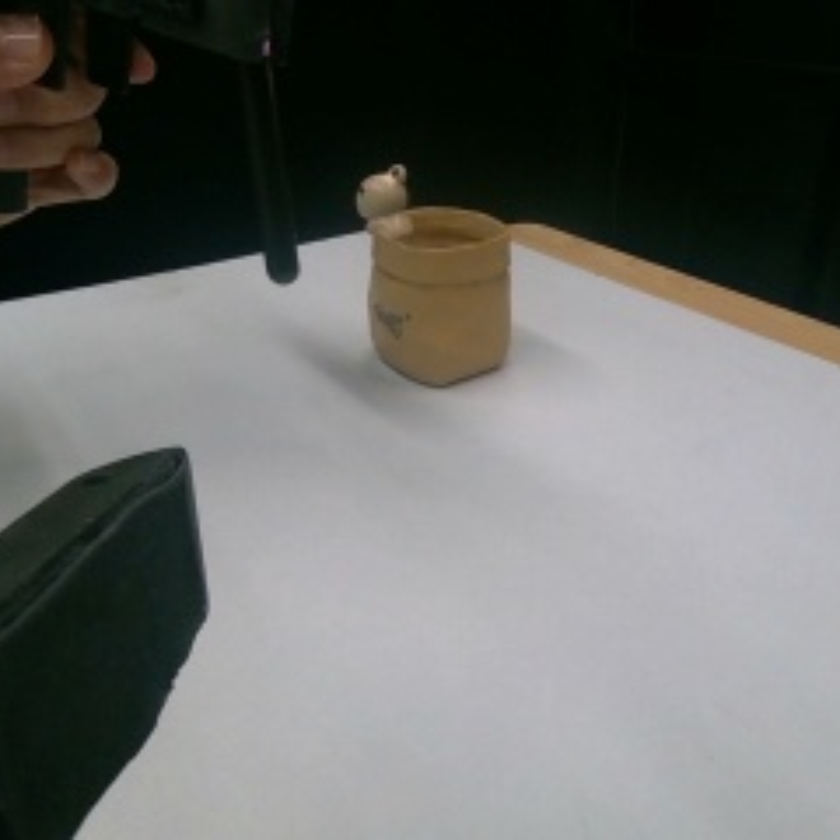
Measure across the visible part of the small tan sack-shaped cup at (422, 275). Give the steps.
True size: about 7.5 cm
Opposite edges: (368, 281), (507, 268)
Size in the image = sqrt((507 - 368)^2 + (281 - 268)^2) = 140 px
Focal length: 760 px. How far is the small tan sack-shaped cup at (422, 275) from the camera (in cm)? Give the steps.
Depth = focal length * true size / size in the image = 760 * 7.5 / 140 = 40.7 cm
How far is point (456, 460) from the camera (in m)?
0.352
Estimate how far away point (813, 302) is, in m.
1.523
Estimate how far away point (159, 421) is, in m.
0.377
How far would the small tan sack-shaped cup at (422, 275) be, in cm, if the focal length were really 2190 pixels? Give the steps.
Depth = focal length * true size / size in the image = 2190 * 7.5 / 140 = 117.3 cm
